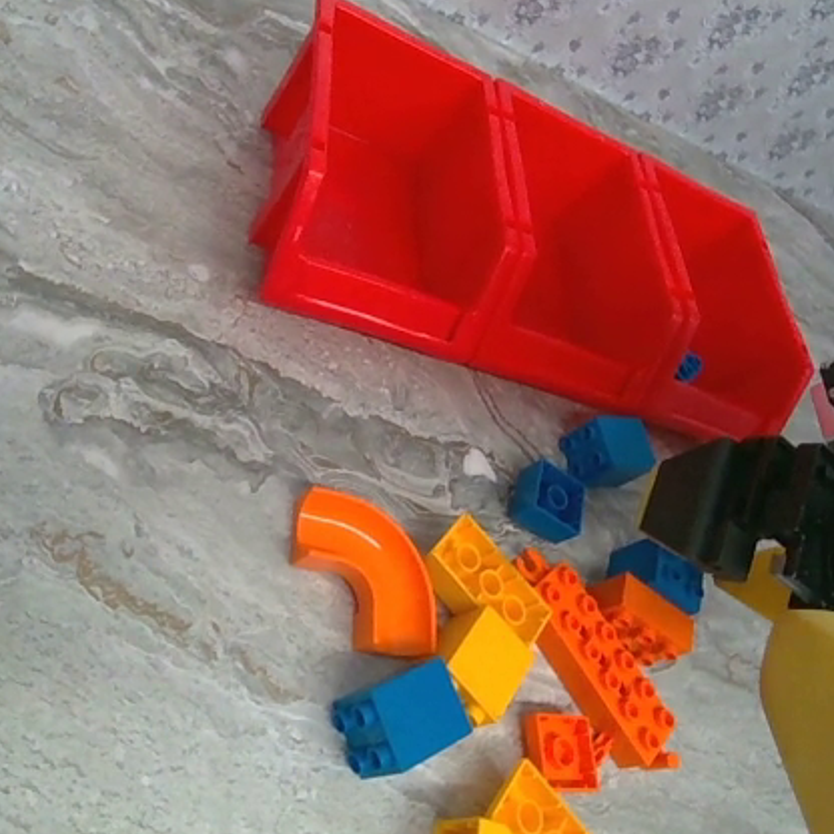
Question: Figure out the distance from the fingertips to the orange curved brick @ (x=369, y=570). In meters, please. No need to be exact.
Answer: About 0.26 meters.

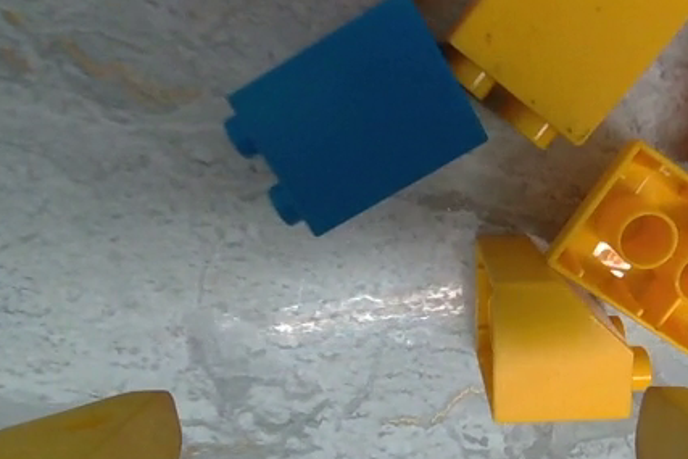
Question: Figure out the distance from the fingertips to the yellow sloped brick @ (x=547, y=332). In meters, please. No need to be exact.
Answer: About 0.04 meters.

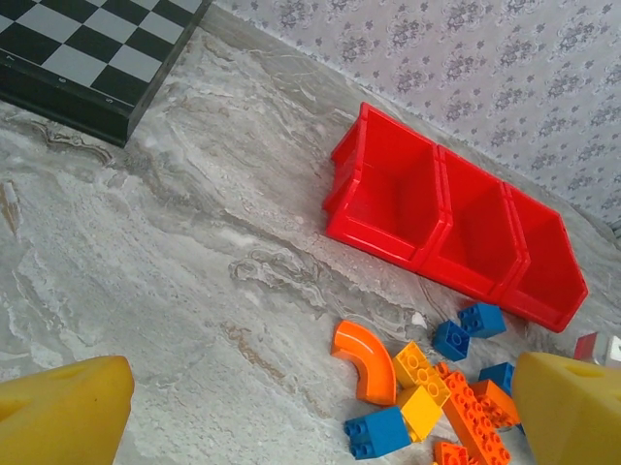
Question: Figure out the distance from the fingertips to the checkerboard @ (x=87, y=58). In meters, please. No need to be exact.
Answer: About 0.40 meters.

